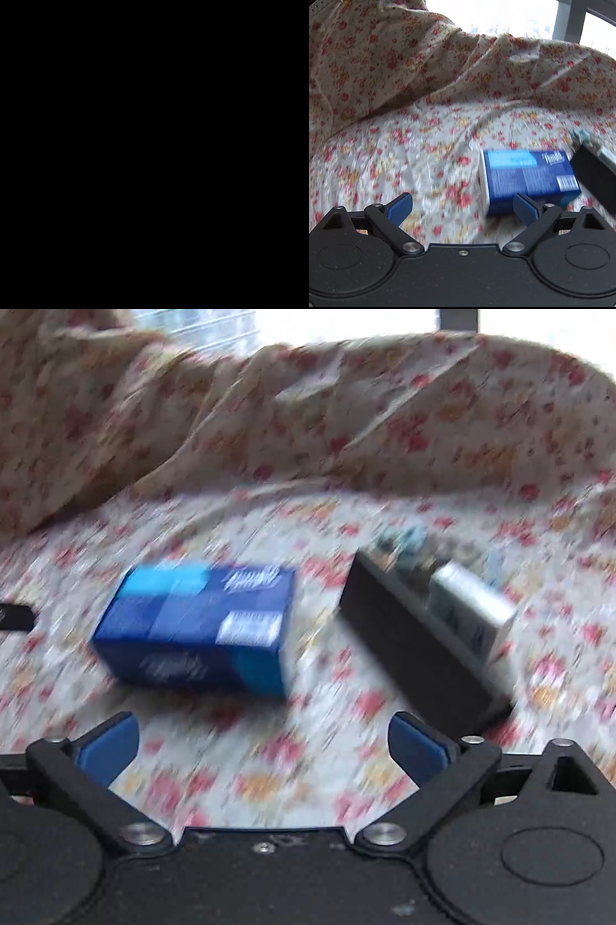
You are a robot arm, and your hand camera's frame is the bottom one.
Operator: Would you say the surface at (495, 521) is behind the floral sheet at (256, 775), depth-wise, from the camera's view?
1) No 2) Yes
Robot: 2
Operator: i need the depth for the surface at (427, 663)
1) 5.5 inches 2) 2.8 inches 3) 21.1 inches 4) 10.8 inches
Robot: 4
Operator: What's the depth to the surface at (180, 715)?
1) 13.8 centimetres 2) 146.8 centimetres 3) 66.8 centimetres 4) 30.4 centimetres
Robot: 4
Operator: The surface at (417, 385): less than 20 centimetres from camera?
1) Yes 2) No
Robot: 2
